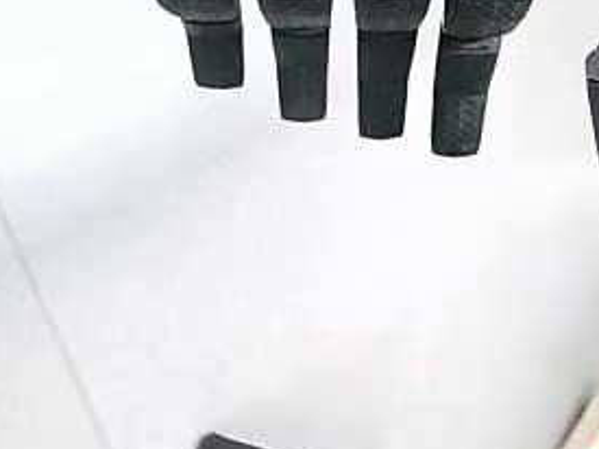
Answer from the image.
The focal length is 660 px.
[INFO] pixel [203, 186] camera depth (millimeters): 701
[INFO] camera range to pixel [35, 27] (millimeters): 578
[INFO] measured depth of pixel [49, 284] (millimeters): 582
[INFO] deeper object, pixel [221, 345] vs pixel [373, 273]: pixel [373, 273]
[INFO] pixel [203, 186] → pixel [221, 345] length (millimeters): 167
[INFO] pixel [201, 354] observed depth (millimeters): 690
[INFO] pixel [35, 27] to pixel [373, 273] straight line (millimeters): 517
